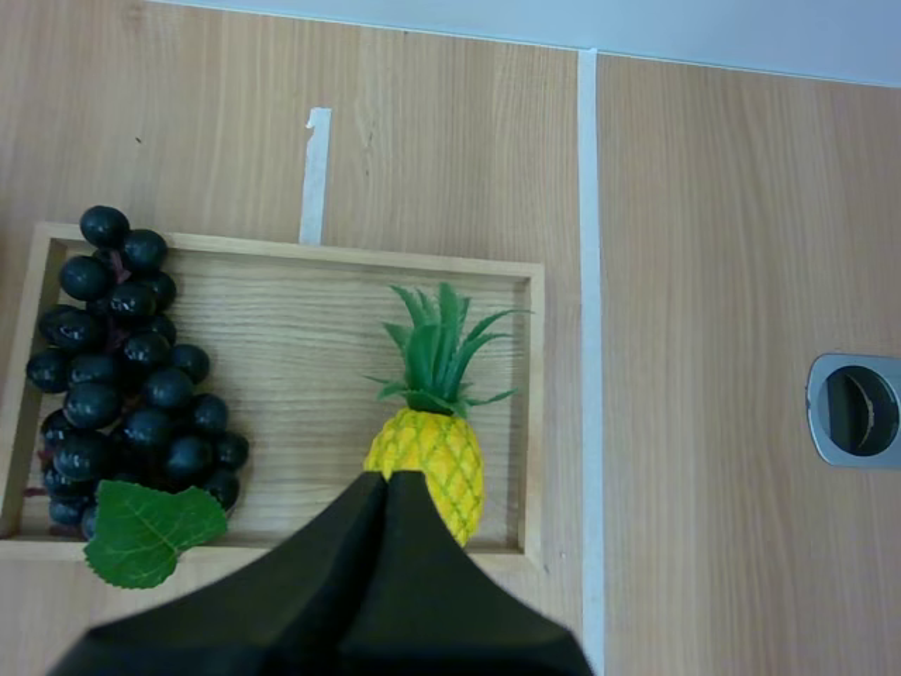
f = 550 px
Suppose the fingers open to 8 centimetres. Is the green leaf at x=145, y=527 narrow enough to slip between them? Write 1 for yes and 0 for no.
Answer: 1
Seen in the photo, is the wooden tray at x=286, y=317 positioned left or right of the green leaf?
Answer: Right
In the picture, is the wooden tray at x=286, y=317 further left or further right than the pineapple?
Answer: Left
